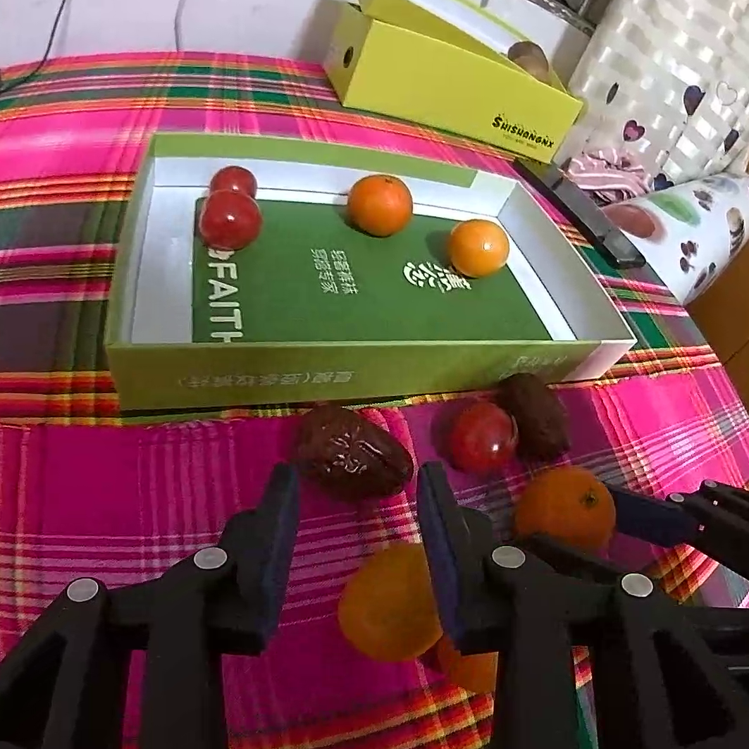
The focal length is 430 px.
Edge to edge, the brown wrinkled date located at (x=343, y=451) spans 1 inch.
The red tomato located at (x=230, y=222) sits 7 inches from the camera.
Seen from the camera, of the yellow shoebox located at (x=418, y=53) and the brown wrinkled date located at (x=343, y=451) the further one is the yellow shoebox.
